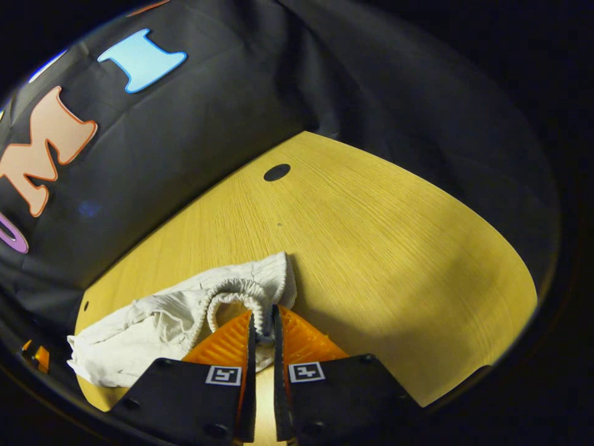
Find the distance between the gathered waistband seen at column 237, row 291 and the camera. About 144 mm.
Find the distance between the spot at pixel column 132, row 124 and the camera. About 276 mm.
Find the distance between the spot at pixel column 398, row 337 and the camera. About 109 mm.
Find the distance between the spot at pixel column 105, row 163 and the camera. About 283 mm.
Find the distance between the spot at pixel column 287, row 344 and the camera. About 86 mm.
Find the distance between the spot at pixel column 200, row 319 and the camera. About 137 mm.
